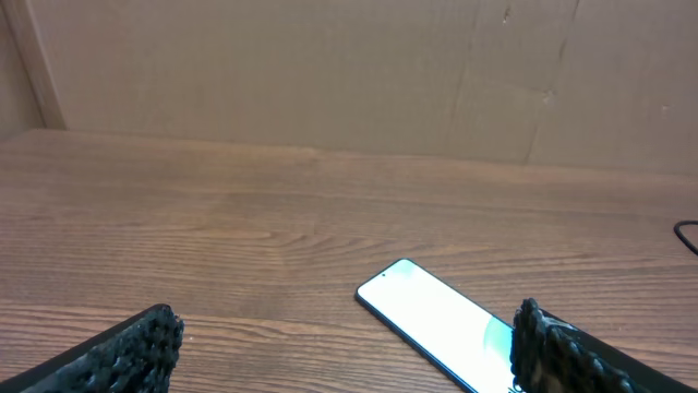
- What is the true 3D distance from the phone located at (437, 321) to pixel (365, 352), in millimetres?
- 67 mm
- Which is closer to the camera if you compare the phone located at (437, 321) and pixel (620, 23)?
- the phone located at (437, 321)
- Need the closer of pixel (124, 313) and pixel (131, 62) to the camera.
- pixel (124, 313)
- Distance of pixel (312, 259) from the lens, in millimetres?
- 372 mm
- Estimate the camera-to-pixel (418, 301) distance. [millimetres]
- 318 mm
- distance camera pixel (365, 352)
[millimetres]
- 280 mm
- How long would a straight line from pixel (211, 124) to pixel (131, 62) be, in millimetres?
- 150 mm
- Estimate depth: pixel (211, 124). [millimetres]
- 605 mm
